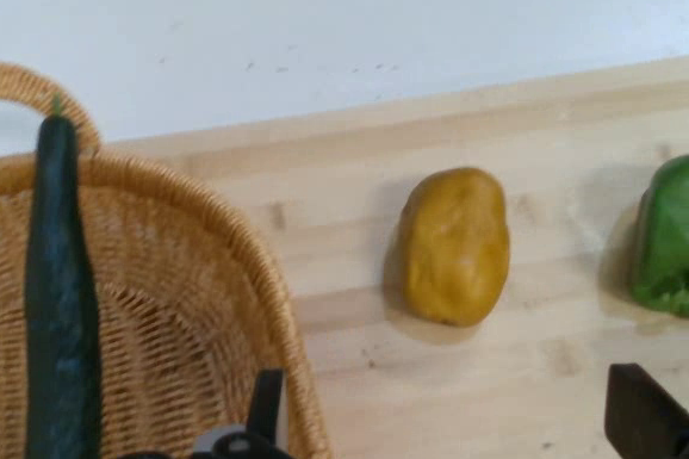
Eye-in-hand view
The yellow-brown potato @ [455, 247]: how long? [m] 0.090 m
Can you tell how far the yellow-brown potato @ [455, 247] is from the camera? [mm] 378 mm
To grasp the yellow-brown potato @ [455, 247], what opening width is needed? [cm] 6.0 cm
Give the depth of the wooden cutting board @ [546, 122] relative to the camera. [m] 0.486 m
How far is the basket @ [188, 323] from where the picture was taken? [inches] 16.2 in
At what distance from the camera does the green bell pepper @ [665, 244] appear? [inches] 14.9 in
